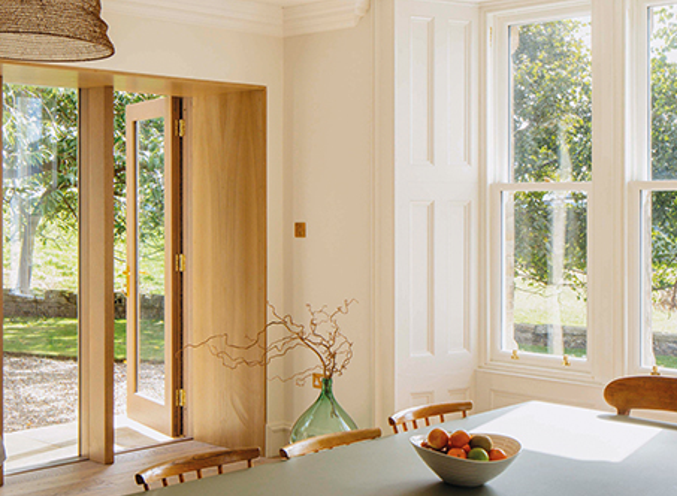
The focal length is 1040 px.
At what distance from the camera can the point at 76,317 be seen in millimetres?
6242

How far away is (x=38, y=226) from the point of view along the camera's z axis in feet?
19.8

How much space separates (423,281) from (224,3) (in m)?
1.96

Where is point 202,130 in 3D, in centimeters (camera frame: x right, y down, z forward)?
(-89, -76, 681)

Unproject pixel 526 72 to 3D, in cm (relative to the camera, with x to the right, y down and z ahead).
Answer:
(107, -99, 618)

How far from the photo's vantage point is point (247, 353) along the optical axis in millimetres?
6488

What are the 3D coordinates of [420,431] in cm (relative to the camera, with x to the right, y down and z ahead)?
(29, 65, 366)

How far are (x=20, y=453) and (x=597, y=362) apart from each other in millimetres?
3382

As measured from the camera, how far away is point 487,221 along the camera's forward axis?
6271 mm

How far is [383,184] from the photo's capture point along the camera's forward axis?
19.6ft

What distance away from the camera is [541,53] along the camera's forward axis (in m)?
6.10

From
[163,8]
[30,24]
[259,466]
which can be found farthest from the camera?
[163,8]

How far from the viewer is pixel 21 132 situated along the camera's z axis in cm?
598

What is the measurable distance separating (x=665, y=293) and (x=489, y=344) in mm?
1082

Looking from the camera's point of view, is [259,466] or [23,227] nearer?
[259,466]

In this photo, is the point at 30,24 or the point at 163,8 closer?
the point at 30,24

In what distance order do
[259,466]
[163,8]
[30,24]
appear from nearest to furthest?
[30,24] < [259,466] < [163,8]

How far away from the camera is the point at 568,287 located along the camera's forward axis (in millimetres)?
5949

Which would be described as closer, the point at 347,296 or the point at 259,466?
the point at 259,466

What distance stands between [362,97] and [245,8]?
34.2 inches

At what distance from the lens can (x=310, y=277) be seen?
636cm

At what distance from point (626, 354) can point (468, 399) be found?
1005 mm

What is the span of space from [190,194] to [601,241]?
2.70 m
